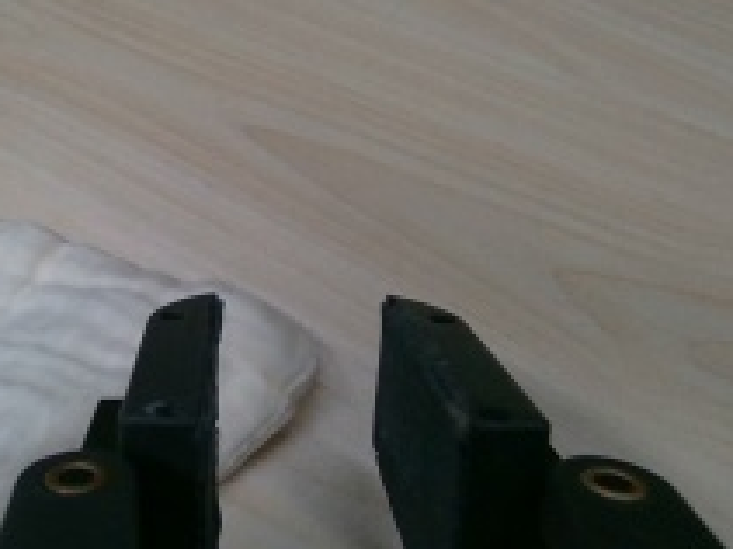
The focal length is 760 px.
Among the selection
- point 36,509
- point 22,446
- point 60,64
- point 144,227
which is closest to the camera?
point 36,509

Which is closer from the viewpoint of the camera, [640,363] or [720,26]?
[640,363]

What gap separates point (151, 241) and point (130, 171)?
2.0cm

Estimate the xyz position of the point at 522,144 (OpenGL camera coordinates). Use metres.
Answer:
(0.032, 0.028, -0.173)

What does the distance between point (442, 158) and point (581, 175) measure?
2.9cm

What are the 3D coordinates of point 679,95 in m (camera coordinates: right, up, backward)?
(0.067, 0.039, -0.182)

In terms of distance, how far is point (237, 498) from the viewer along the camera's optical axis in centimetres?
12.9

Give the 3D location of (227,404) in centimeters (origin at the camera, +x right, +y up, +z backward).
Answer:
(-2.6, -2.4, -13.7)

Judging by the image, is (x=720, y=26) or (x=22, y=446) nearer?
(x=22, y=446)

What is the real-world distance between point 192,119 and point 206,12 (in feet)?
0.12

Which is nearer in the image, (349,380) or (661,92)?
(349,380)

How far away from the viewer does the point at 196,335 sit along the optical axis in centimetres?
8.8

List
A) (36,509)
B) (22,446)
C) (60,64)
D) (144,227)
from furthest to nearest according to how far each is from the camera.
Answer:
(60,64) → (144,227) → (22,446) → (36,509)

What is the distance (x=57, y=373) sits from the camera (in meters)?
0.14

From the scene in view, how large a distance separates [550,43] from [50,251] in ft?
0.41

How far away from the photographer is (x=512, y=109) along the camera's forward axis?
178mm

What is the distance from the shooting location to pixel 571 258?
0.16 meters

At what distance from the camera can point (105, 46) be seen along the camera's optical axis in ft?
0.60

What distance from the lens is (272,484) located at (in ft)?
0.43

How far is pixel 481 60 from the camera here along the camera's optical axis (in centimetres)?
18.5

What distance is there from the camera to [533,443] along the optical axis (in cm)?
7.1

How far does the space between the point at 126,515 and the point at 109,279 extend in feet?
0.31
